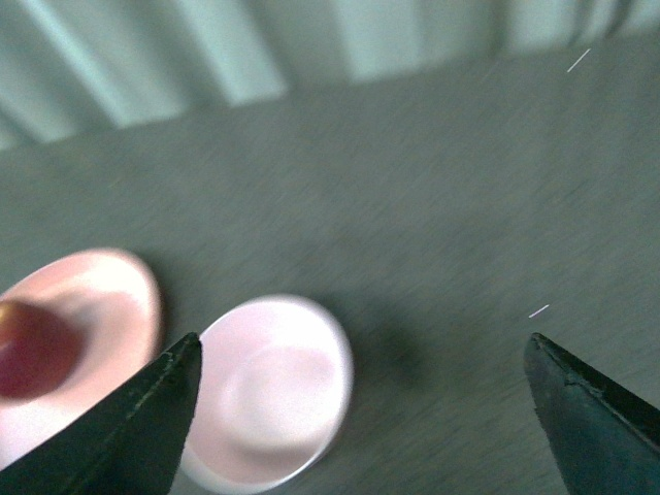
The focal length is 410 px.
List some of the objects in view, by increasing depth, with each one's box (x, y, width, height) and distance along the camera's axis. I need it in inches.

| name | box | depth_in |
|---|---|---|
| pink bowl | [182, 295, 171, 199] | 12.0 |
| red apple | [0, 300, 82, 99] | 13.1 |
| pink plate | [0, 249, 160, 220] | 15.9 |
| light green curtain | [0, 0, 660, 150] | 21.7 |

